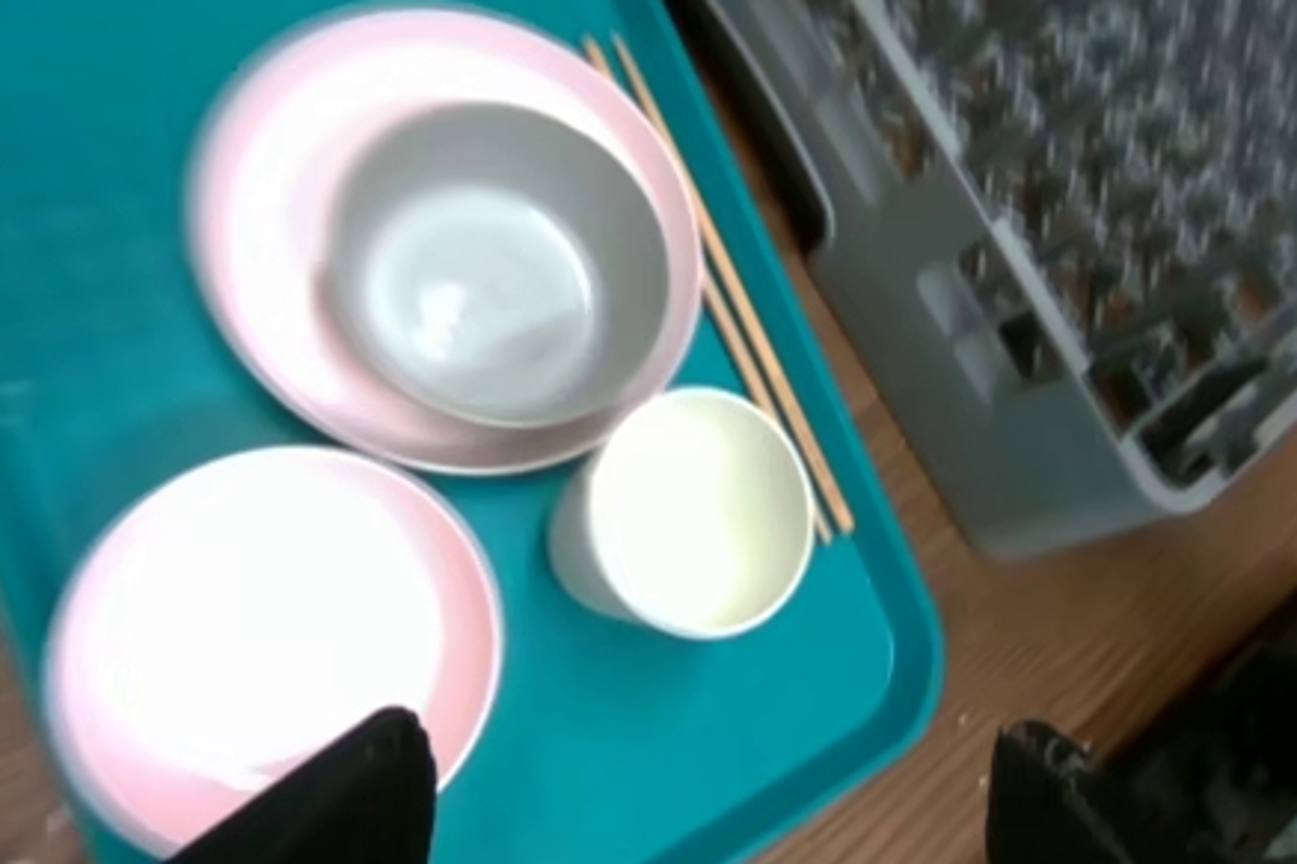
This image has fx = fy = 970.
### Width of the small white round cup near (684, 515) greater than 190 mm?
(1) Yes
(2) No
(2)

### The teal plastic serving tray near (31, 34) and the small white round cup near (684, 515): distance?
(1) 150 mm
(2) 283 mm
(2)

